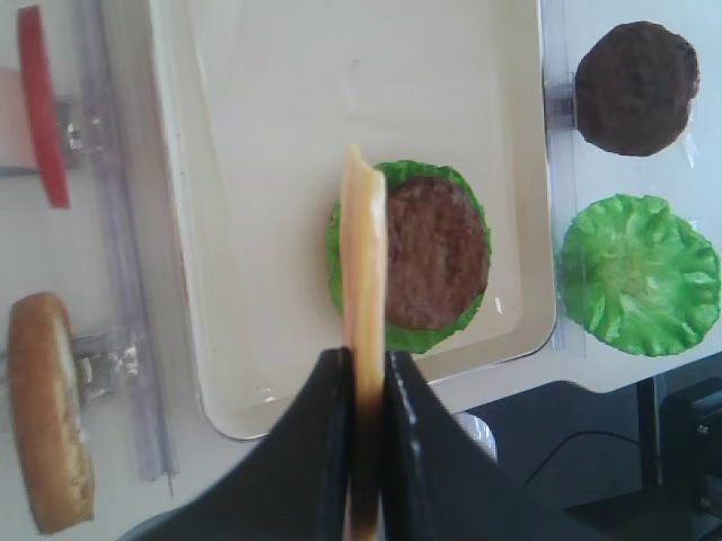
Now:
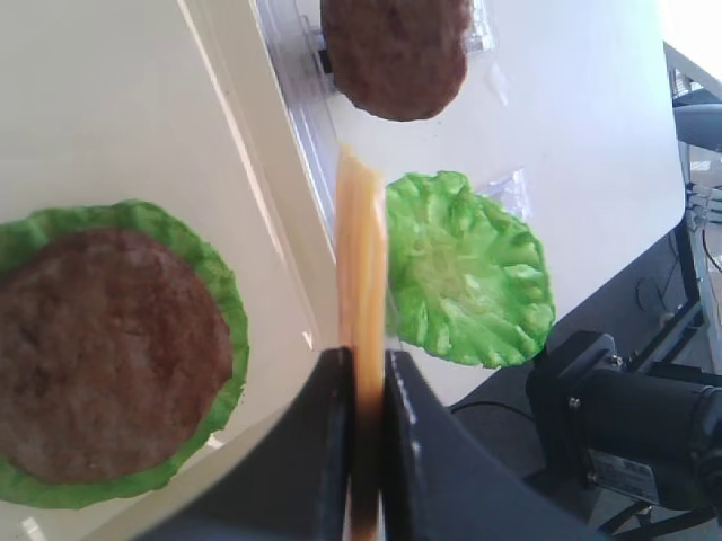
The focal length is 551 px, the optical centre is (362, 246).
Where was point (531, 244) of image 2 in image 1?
[712, 257]
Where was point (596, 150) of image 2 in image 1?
out of view
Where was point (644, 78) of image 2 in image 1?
out of view
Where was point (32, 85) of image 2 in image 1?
[403, 88]
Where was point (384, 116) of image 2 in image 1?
[610, 150]
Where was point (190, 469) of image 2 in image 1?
[425, 358]
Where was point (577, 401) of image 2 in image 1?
[705, 429]
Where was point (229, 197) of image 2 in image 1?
[488, 184]
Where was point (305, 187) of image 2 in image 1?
[543, 187]
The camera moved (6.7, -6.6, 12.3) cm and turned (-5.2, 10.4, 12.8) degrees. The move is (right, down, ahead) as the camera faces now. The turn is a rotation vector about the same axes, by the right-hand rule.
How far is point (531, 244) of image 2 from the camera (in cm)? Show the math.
Same point in image 1: (712, 257)
Lens distortion: small
Without the rotation = (712, 257) rotated by (5.2, -10.4, -12.8) degrees = (577, 147)
Disparity in y = 147 - 244 = -97 px
Pixels from centre = 147 - 246 = -99 px
Depth = (focal length · move down - pixels from centre · move ahead) / disparity = (551 · (-6.6) - (-99) · 12.3) / (-97) = (-3636.6 - (-1217.7)) / (-97) = -2418.9 / (-97) = 24.9 cm
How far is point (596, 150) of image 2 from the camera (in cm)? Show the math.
Same point in image 1: out of view, so can't triangulate
Depth ≈ 47.8 cm
